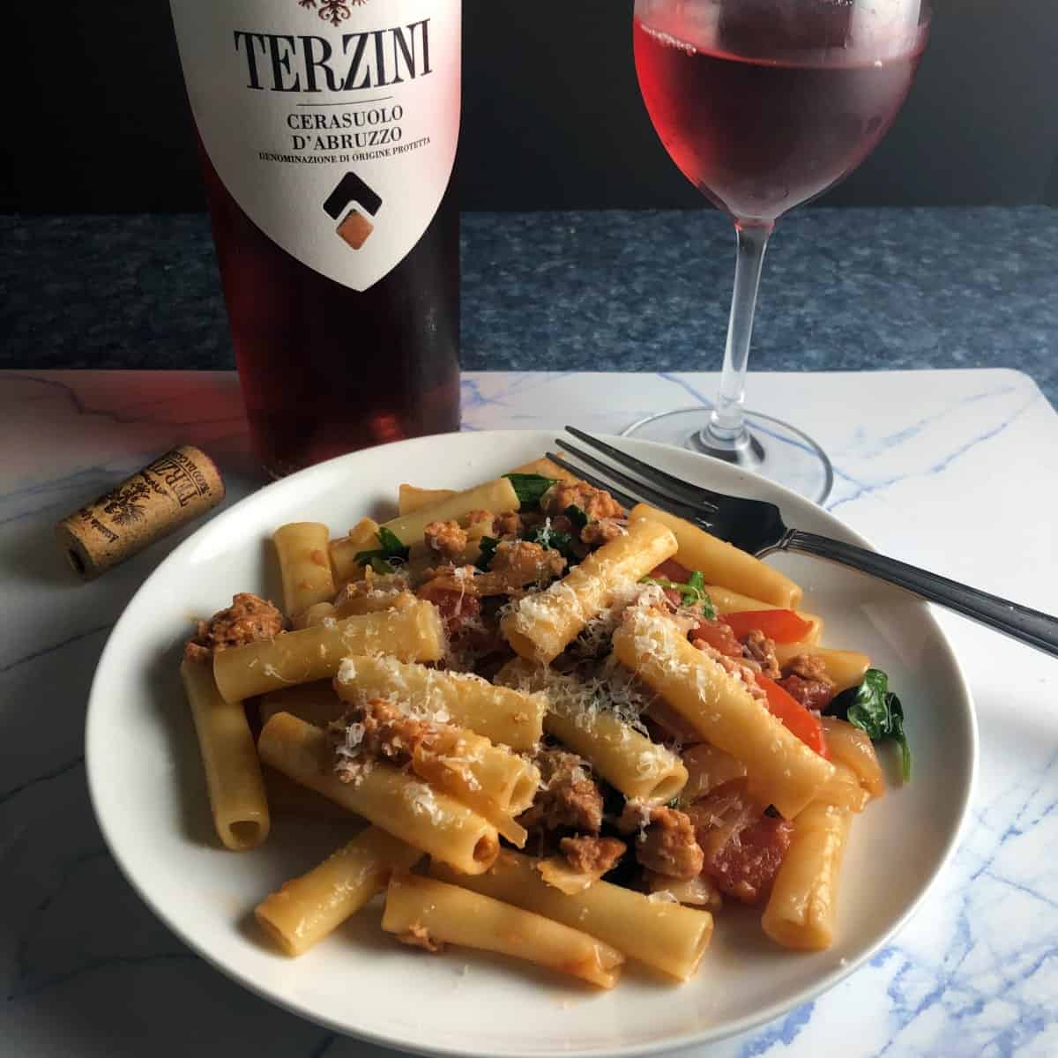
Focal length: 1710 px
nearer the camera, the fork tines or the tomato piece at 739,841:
tomato piece
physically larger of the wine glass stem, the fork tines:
wine glass stem
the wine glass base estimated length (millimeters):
62
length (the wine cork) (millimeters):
46
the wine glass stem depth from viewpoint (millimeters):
485
